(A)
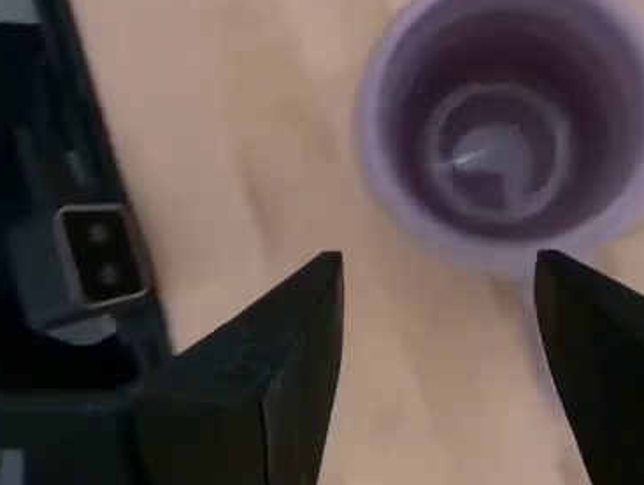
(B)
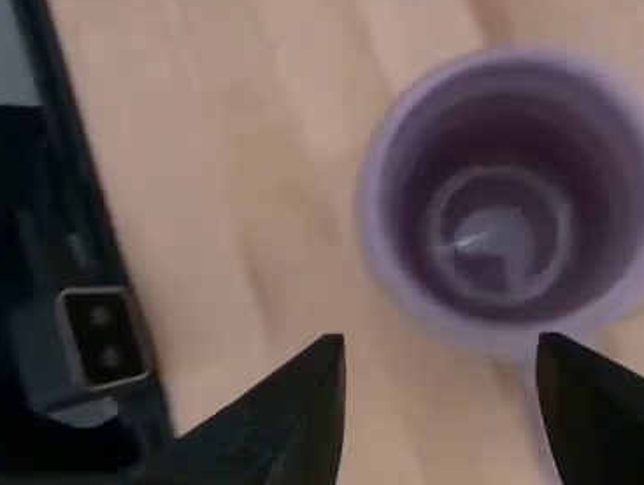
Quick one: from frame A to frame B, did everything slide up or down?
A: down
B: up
A
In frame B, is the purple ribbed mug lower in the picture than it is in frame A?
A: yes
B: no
A
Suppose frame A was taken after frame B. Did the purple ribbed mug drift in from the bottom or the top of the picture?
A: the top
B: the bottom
B
